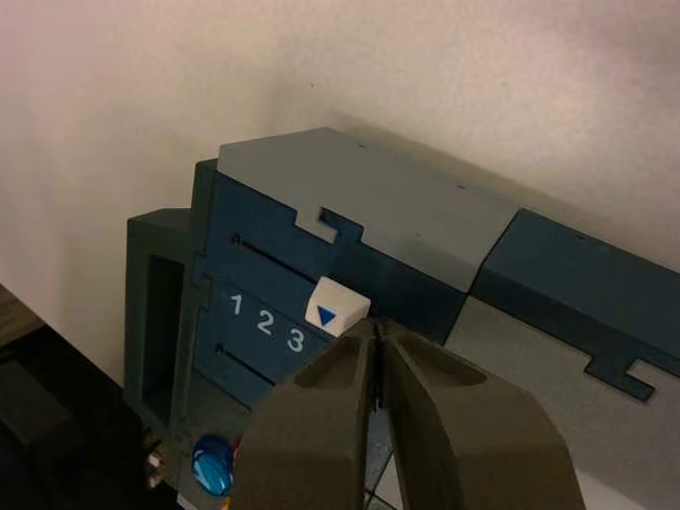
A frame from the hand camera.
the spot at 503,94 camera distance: 19.0 cm
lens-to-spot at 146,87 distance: 29.3 cm
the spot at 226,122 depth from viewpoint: 26.9 cm
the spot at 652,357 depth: 11.3 cm
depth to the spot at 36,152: 38.0 cm
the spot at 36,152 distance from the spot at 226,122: 21.7 cm
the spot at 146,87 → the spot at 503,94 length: 22.4 cm
